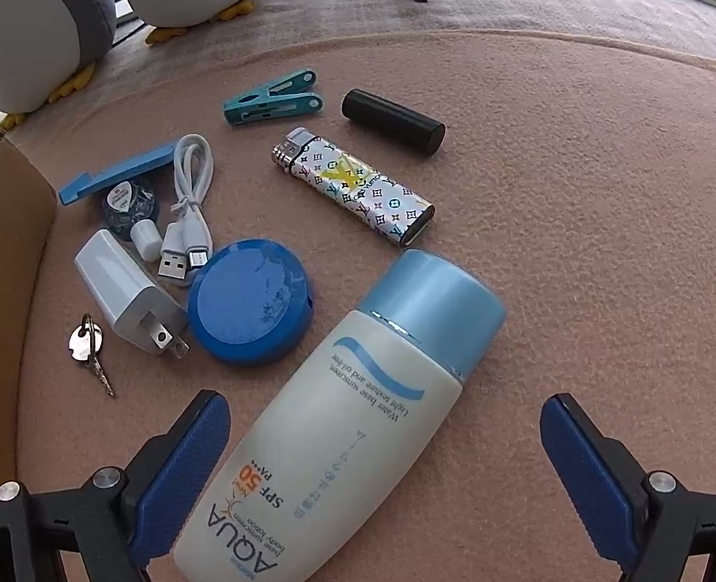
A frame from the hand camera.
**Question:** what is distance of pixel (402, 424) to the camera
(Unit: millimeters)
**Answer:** 108

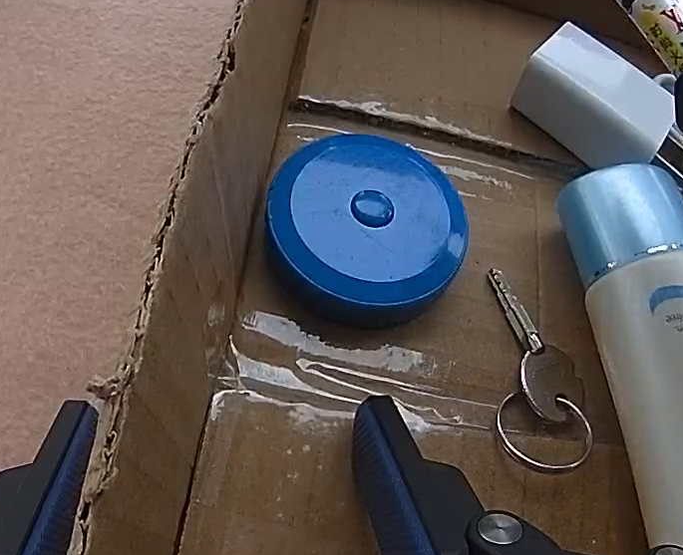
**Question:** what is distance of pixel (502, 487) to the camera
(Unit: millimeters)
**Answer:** 128

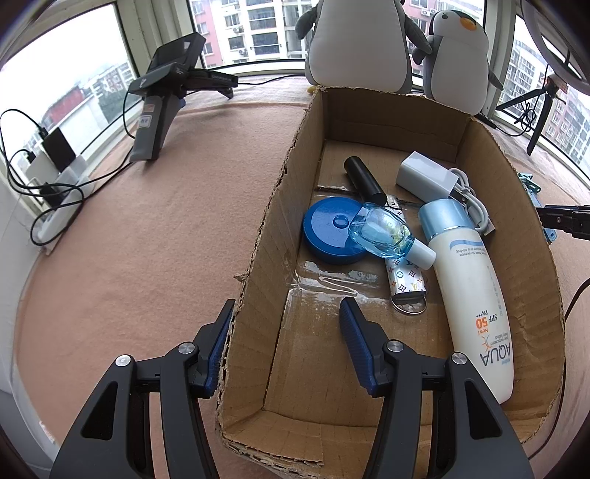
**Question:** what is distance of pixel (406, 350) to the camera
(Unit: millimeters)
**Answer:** 71

